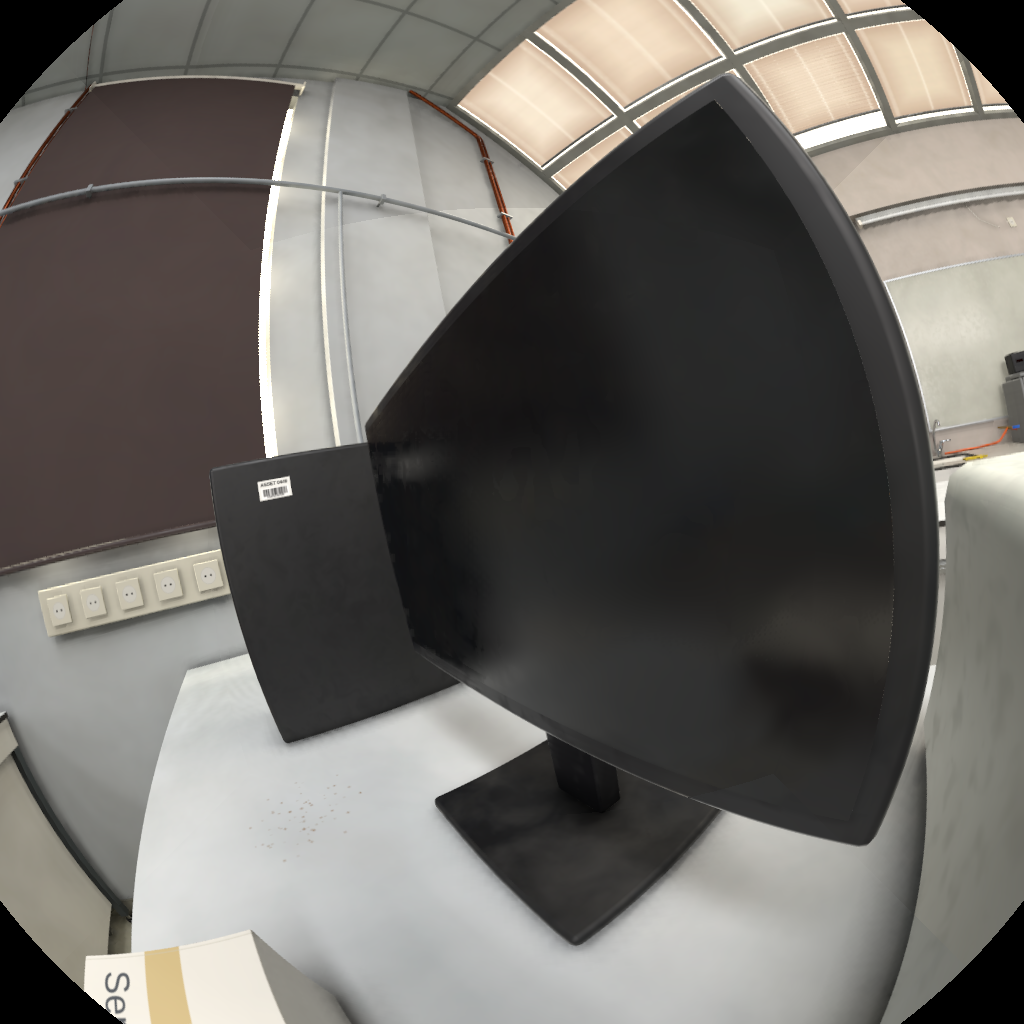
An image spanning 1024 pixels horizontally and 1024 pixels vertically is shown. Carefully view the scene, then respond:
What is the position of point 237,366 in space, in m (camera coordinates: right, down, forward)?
(-0.914, -0.485, 1.001)

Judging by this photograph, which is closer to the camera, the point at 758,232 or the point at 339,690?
the point at 758,232

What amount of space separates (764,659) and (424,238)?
2.118 meters

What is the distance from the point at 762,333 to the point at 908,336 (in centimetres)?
336.6

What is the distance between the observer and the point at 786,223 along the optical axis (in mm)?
68

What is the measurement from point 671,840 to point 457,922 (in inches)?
6.72

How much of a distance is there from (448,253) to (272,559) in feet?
6.295

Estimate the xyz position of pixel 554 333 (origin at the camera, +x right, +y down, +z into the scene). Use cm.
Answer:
(1.8, -7.7, 15.5)

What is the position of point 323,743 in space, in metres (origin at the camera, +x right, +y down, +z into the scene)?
(-0.278, 0.342, 0.454)

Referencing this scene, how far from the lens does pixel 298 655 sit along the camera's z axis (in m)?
0.481

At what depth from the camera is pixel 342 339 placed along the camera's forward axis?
1282mm

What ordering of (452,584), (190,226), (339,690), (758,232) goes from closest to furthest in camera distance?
(758,232), (452,584), (339,690), (190,226)

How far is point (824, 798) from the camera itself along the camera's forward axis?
79mm

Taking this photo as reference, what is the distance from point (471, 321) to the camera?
8.09 inches

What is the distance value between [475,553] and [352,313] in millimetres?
1472

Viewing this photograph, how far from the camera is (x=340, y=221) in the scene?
1217 mm

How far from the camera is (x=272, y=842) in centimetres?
23.9

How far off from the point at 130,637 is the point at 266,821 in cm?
100.3

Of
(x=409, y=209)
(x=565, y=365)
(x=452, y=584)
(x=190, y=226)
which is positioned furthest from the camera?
(x=409, y=209)

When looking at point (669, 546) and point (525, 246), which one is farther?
point (525, 246)

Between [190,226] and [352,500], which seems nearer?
[352,500]

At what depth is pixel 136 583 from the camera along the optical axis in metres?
0.738

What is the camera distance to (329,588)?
521 mm
